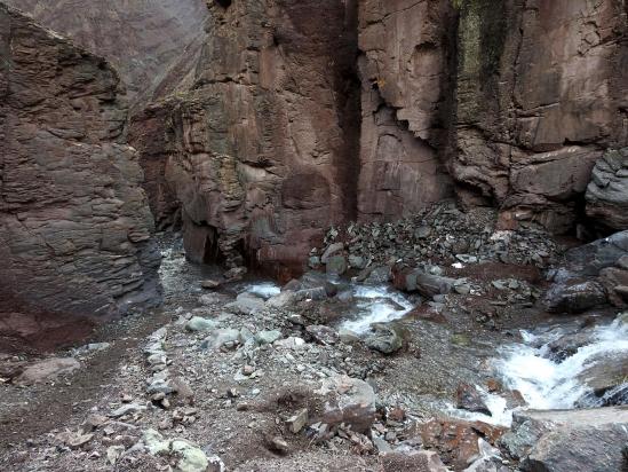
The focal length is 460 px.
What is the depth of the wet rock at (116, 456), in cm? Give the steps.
Edges: (114, 445), (114, 465)
Real size ≈ 21.5 cm
Size in pixels = 465 − 445 = 20 px
Depth = focal length × real size / size in pixels = 460 × 21.5 / 20 = 494.5 cm
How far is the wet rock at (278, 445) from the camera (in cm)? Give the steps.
Edges: (268, 439), (289, 451)
Real size ≈ 28.9 cm
Size in pixels = √((289 − 268)² + (451 − 439)²) = 24 px
Depth = focal length × real size / size in pixels = 460 × 28.9 / 24 = 553.9 cm
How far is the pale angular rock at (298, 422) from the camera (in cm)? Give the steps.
Edges: (287, 429), (308, 411)
Real size ≈ 35.8 cm
Size in pixels = √((308 − 287)² + (429 − 411)²) = 28 px
Depth = focal length × real size / size in pixels = 460 × 35.8 / 28 = 588.1 cm
